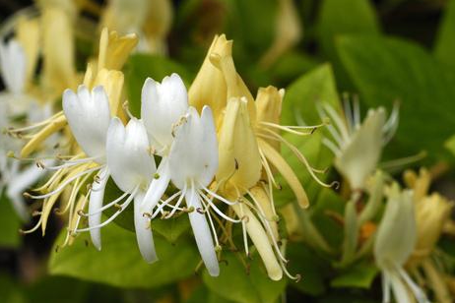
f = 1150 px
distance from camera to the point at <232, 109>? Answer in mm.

219mm

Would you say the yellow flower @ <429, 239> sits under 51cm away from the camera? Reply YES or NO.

YES

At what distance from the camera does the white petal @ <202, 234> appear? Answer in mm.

220mm

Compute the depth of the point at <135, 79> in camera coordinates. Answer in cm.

27.4cm

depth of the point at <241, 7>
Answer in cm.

37.3cm

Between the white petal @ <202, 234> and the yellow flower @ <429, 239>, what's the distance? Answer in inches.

2.8in

